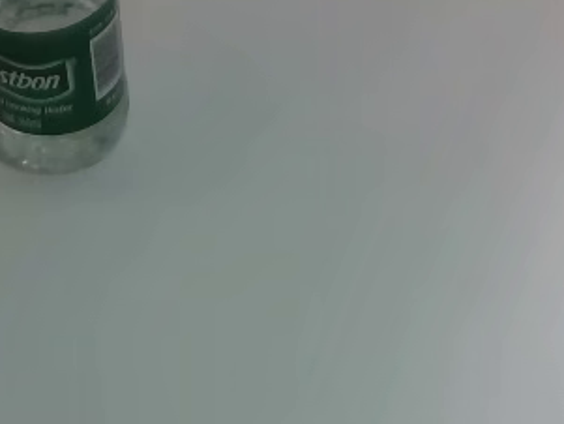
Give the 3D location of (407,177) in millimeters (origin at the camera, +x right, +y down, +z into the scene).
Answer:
(51, -14, 473)

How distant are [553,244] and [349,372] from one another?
0.10 m

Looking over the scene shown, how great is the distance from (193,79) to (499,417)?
203mm

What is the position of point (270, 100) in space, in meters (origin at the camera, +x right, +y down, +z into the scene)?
(-0.005, -0.048, 0.498)

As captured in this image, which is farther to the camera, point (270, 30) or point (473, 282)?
point (270, 30)

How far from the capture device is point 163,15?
1.746ft

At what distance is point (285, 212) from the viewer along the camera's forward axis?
0.46m

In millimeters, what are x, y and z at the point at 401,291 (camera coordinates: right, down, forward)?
(45, 30, 433)

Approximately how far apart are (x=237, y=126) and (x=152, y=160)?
41 mm

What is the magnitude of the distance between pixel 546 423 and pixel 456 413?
1.20 inches

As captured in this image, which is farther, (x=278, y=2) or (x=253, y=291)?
(x=278, y=2)

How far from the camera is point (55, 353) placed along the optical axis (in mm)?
402

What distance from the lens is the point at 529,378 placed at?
41.0 centimetres

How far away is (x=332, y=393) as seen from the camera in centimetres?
40.0

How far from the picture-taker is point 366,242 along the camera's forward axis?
1.468ft

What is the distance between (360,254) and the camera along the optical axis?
0.44 m

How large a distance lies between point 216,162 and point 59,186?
0.216ft

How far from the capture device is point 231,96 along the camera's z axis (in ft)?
1.64

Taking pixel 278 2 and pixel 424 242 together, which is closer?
pixel 424 242

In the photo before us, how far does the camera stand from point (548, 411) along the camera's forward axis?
40.1 centimetres

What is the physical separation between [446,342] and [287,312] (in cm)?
5.9
